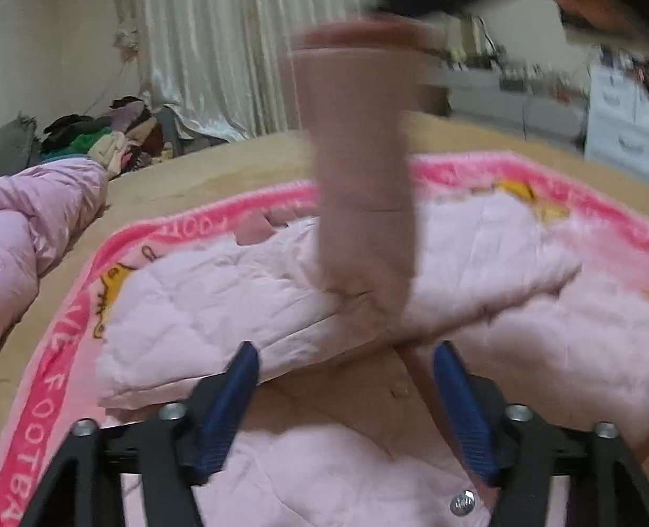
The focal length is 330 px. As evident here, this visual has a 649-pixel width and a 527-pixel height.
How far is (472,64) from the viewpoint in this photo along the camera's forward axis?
2022 millimetres

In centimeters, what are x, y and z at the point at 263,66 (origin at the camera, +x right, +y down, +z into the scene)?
(-50.3, -154.9, 220.2)

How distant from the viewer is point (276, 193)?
2.184 feet

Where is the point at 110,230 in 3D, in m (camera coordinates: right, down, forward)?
(-0.596, -0.092, 0.759)

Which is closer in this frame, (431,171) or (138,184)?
(431,171)

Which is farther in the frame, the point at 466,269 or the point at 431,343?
the point at 466,269

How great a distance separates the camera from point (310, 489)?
0.527 feet

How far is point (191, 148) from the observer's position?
2.199 meters

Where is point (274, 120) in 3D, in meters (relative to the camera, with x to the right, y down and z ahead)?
(-0.413, -1.162, 2.444)

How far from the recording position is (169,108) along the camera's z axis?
214.9 cm

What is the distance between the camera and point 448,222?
361mm

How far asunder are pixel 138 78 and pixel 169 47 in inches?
14.31

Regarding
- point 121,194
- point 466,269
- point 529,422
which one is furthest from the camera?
point 121,194

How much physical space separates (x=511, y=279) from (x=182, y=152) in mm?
2454

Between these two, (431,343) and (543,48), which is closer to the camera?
(431,343)

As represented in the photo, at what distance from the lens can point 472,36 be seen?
241.7 cm

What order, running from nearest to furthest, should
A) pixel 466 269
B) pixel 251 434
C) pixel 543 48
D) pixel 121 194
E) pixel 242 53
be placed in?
pixel 251 434, pixel 466 269, pixel 121 194, pixel 543 48, pixel 242 53

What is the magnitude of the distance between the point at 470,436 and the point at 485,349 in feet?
0.621

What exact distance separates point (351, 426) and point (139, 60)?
9.477 ft

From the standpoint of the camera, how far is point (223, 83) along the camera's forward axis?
216.7 centimetres

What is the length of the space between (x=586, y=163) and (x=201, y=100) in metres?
2.531

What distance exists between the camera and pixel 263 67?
7.223 ft

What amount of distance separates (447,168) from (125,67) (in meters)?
2.656
